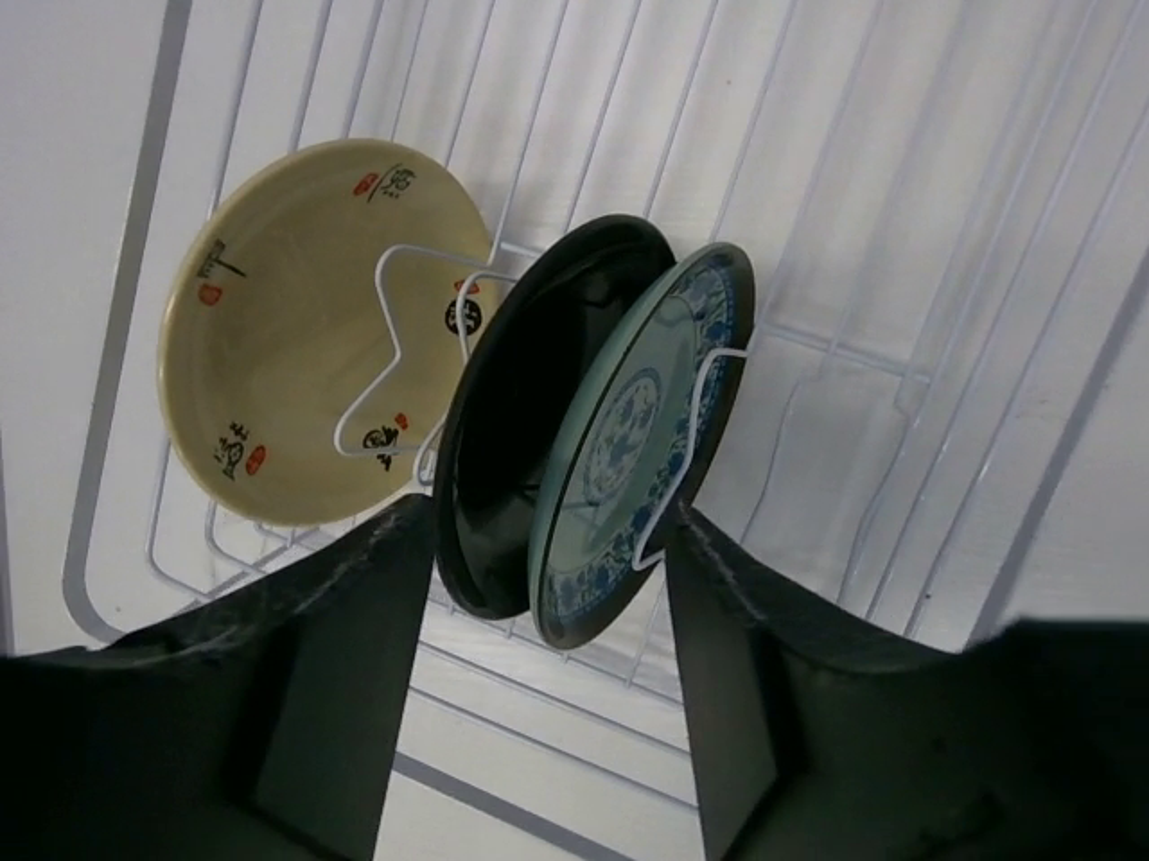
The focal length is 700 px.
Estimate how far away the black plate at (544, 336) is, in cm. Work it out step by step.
True span ≈ 12.4 cm
Edges: (452, 593), (612, 215)
Span in pixels = √((612 − 452)² + (593 − 215)²) = 410 px
Distance = focal length × true span / span in pixels = 700 × 12.4 / 410 = 21.2 cm
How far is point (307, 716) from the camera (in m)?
0.081
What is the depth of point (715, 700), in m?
0.090
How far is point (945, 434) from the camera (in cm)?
29.2
